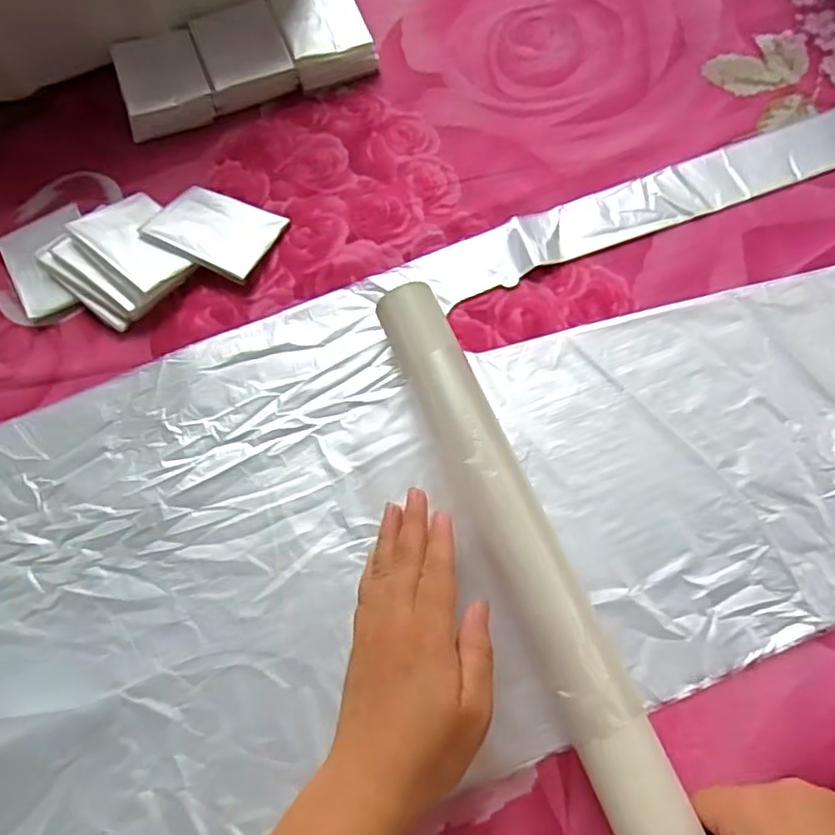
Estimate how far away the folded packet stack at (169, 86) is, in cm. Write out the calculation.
Edge pixels: (151, 36), (177, 132)
True span: about 7.7 cm
Span in the image = sqrt((177 - 151)^2 + (132 - 36)^2) = 99 px
Focal length: about 650 px
Depth = focal length * true span / span in the image = 650 * 7.7 / 99 = 50.6 cm
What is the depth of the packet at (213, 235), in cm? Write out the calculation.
Edge pixels: (160, 209), (263, 258)
True span: about 8.1 cm
Span in the image = sqrt((263 - 160)^2 + (258 - 209)^2) = 114 px
Depth = focal length * true span / span in the image = 650 * 8.1 / 114 = 46.2 cm
